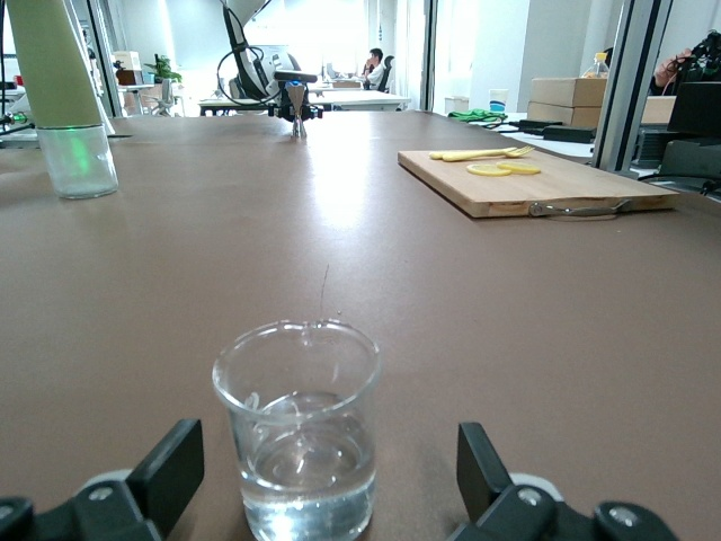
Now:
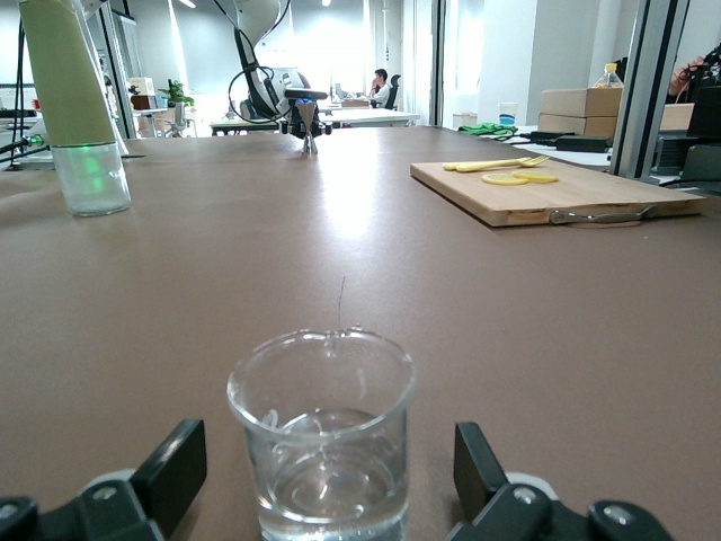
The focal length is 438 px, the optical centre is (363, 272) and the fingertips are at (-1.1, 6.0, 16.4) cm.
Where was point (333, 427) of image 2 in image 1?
[308, 408]
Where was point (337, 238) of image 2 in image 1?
[323, 226]
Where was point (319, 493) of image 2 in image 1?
[296, 466]
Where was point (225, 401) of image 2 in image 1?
[211, 386]
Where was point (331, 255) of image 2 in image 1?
[316, 243]
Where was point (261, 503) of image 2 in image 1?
[242, 475]
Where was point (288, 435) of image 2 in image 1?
[268, 415]
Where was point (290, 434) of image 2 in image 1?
[269, 415]
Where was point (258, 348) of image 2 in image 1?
[240, 338]
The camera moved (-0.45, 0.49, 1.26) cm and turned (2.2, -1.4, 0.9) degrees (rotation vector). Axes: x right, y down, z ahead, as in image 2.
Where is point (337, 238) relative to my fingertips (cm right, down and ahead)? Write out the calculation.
Match in image 1: (323, 226)
Lens distortion: small
Corrected for the turn = (323, 226) rotated by (-2.2, 1.4, -0.9) degrees = (333, 244)
Shift in y = 244 - 238 = 6 px, too small to triangulate
Estimated depth ≈ 41.5 cm
Right of the camera = (x - centre x) × depth / focal length = (337 - 363) × 41.5 / 438 = -2.5 cm
Down from the camera = (y - centre y) × depth / focal length = (238 - 272) × 41.5 / 438 = -3.2 cm
Offset = (right, down, depth) - fingertips = (-2.5, -3.2, 41.5) - (-1.1, 6.0, 16.4) = (-1.4, -9.2, 25.1) cm
Is that point where the fingertips would close? no
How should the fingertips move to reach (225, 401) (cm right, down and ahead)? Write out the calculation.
Match in image 1: (211, 386)
Lens distortion: small
Corrected for the turn = (211, 386) rotated by (-2.2, 1.4, -0.9) degrees = (223, 405)
Shift in y = 405 - 401 = 4 px, too small to triangulate
Estimated depth ≈ 19.5 cm
Right of the camera = (x - centre x) × depth / focal length = (225 - 363) × 19.5 / 438 = -6.1 cm
Down from the camera = (y - centre y) × depth / focal length = (401 - 272) × 19.5 / 438 = 5.7 cm
Offset = (right, down, depth) - fingertips = (-6.1, 5.7, 19.5) - (-1.1, 6.0, 16.4) = (-5.0, -0.3, 3.1) cm
Is that point where the fingertips would close? no
